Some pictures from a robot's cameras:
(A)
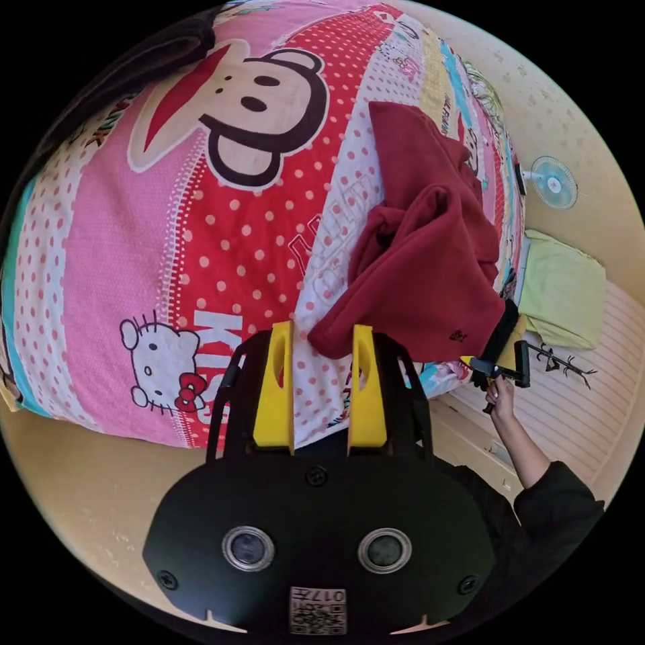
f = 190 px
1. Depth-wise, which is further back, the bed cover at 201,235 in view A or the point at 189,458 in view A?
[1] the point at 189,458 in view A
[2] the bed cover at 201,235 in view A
[1] the point at 189,458 in view A
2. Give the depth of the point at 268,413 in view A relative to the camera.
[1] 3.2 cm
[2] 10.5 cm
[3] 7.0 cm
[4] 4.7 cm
[3] 7.0 cm
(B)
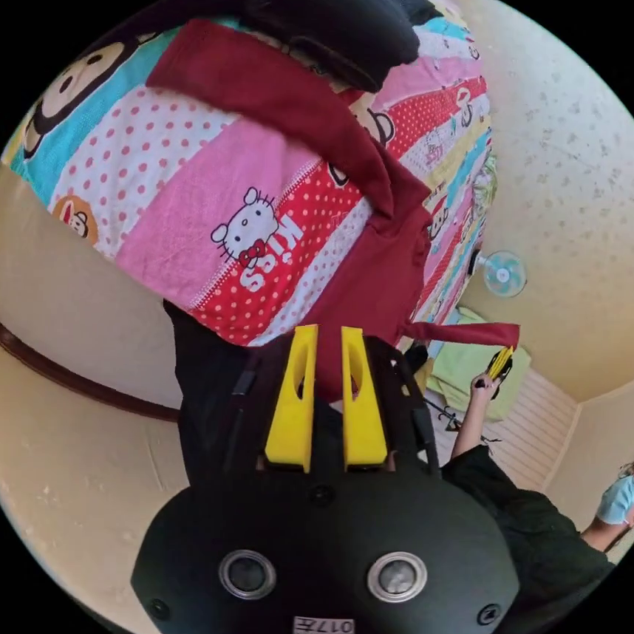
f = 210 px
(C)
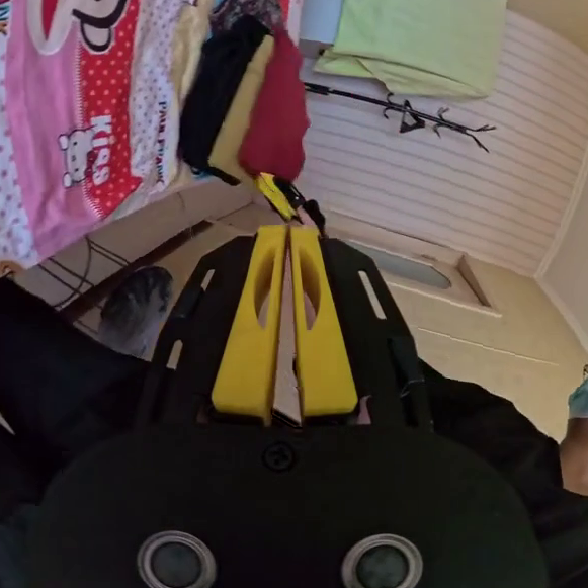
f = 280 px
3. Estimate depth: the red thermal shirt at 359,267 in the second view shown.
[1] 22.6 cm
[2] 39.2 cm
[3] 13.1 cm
[2] 39.2 cm
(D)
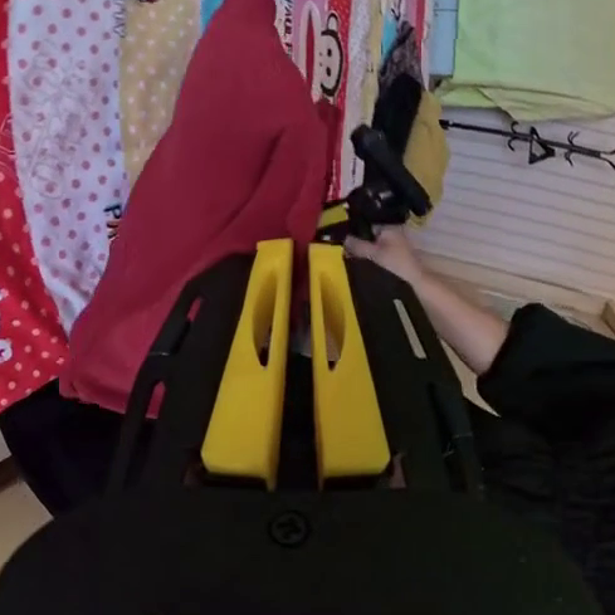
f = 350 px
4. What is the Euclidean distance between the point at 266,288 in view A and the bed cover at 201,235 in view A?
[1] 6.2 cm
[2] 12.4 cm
[1] 6.2 cm
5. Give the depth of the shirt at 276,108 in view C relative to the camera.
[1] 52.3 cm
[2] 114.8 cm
[1] 52.3 cm
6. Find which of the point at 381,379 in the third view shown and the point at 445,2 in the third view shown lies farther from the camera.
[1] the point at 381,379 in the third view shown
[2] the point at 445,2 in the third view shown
[2] the point at 445,2 in the third view shown
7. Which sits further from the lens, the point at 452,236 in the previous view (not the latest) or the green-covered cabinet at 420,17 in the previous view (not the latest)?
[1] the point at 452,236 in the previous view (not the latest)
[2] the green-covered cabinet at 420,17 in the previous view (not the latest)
[1] the point at 452,236 in the previous view (not the latest)
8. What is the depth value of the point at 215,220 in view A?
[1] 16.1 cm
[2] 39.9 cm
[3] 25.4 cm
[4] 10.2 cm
[4] 10.2 cm
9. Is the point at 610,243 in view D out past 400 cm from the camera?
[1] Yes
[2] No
[2] No
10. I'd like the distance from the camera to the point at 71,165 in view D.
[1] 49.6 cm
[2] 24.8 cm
[2] 24.8 cm
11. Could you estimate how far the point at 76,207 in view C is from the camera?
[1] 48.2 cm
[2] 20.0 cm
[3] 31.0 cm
[3] 31.0 cm
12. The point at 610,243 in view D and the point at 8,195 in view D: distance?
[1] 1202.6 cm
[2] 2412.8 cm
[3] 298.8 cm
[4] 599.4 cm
[3] 298.8 cm
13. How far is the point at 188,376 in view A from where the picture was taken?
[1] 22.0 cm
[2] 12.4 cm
[2] 12.4 cm
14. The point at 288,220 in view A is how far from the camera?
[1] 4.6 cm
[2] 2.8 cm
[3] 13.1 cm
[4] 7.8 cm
[3] 13.1 cm
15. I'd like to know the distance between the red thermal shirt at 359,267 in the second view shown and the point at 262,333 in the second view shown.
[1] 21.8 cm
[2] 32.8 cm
[1] 21.8 cm
